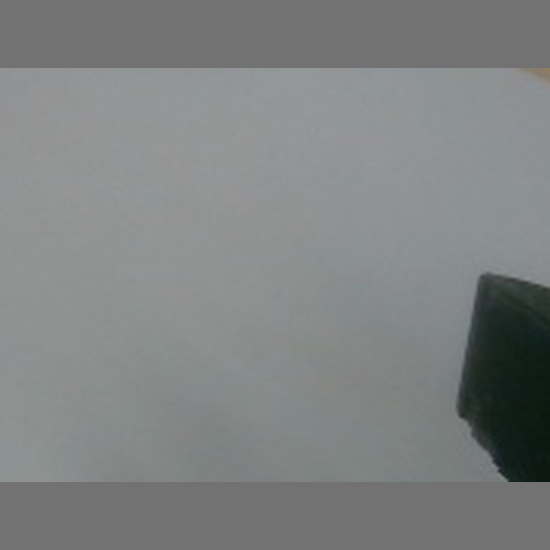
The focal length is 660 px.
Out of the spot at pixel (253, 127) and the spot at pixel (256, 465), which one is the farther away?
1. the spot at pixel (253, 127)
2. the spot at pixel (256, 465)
1
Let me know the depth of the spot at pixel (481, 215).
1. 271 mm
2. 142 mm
1
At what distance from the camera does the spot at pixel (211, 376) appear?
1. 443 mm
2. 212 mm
2
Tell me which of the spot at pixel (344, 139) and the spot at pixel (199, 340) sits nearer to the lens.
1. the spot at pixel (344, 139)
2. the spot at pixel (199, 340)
2
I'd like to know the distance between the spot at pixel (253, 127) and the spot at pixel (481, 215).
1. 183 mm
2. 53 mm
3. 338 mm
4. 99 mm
4
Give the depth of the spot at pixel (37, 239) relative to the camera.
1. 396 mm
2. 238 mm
2
